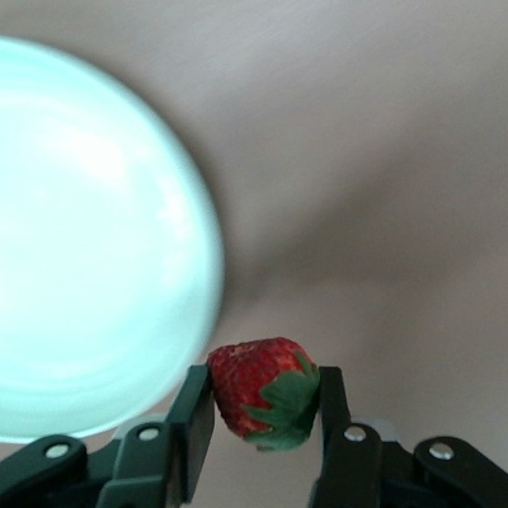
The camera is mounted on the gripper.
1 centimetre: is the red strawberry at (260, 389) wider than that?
yes

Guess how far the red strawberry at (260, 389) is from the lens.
14.1 centimetres

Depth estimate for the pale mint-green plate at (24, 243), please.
24.5 centimetres

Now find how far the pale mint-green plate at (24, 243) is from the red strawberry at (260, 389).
16.7 centimetres

